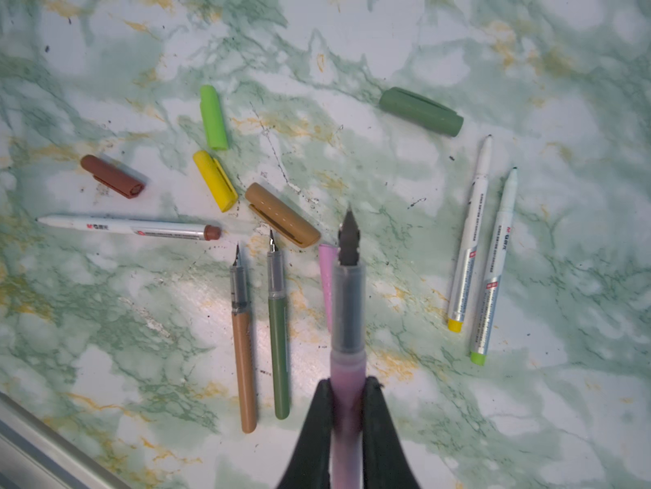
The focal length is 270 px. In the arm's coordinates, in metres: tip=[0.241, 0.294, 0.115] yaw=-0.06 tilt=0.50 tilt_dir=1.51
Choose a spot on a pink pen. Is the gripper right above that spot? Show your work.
Pink pen: pixel (349, 355)
Where the gripper would land: (340, 393)
Offset right in the picture ~ 0.003 m
Offset up in the picture ~ 0.017 m
Picture right, in the arm's axes = (cos(yaw), sin(yaw)) = (cos(-0.06), sin(-0.06)) = (0.998, -0.060)
Picture up, in the arm's axes = (-sin(yaw), cos(yaw)) = (0.060, 0.998)
Move = offset right * picture right + offset up * picture up = 0.003 * (0.998, -0.060) + 0.017 * (0.060, 0.998) = (0.004, 0.017) m
Goal = tip + move = (0.241, 0.294) + (0.004, 0.017) = (0.245, 0.311) m
Distance to move = sqrt(0.004**2 + 0.017**2) = 0.017 m
Lined up (within 0.02 m)? 0.017 < 0.02, so yes
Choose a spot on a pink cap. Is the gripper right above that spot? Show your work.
Pink cap: pixel (327, 252)
Where the gripper would land: (340, 393)
Offset right in the picture ~ -0.008 m
Offset up in the picture ~ 0.044 m
Picture right, in the arm's axes = (cos(yaw), sin(yaw)) = (cos(-0.06), sin(-0.06)) = (0.998, -0.060)
Picture up, in the arm's axes = (-sin(yaw), cos(yaw)) = (0.060, 0.998)
Move = offset right * picture right + offset up * picture up = -0.008 * (0.998, -0.060) + 0.044 * (0.060, 0.998) = (-0.005, 0.044) m
Goal = tip + move = (0.241, 0.294) + (-0.005, 0.044) = (0.236, 0.338) m
Distance to move = sqrt((-0.005)**2 + 0.044**2) = 0.044 m
Lined up (within 0.02 m)? 0.044 >= 0.02, so no
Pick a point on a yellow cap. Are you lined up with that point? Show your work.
Yellow cap: pixel (210, 168)
Where the gripper would land: (340, 393)
Offset right in the picture ~ -0.089 m
Offset up in the picture ~ 0.098 m
Picture right, in the arm's axes = (cos(yaw), sin(yaw)) = (cos(-0.06), sin(-0.06)) = (0.998, -0.060)
Picture up, in the arm's axes = (-sin(yaw), cos(yaw)) = (0.060, 0.998)
Move = offset right * picture right + offset up * picture up = -0.089 * (0.998, -0.060) + 0.098 * (0.060, 0.998) = (-0.083, 0.103) m
Goal = tip + move = (0.241, 0.294) + (-0.083, 0.103) = (0.158, 0.397) m
Distance to move = sqrt((-0.083)**2 + 0.103**2) = 0.132 m
Lined up (within 0.02 m)? 0.132 >= 0.02, so no
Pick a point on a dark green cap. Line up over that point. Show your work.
Dark green cap: pixel (400, 102)
Where the gripper would land: (340, 393)
Offset right in the picture ~ 0.042 m
Offset up in the picture ~ 0.139 m
Picture right, in the arm's axes = (cos(yaw), sin(yaw)) = (cos(-0.06), sin(-0.06)) = (0.998, -0.060)
Picture up, in the arm's axes = (-sin(yaw), cos(yaw)) = (0.060, 0.998)
Move = offset right * picture right + offset up * picture up = 0.042 * (0.998, -0.060) + 0.139 * (0.060, 0.998) = (0.050, 0.136) m
Goal = tip + move = (0.241, 0.294) + (0.050, 0.136) = (0.291, 0.430) m
Distance to move = sqrt(0.050**2 + 0.136**2) = 0.145 m
Lined up to begin with (within 0.02 m)? 0.145 >= 0.02, so no
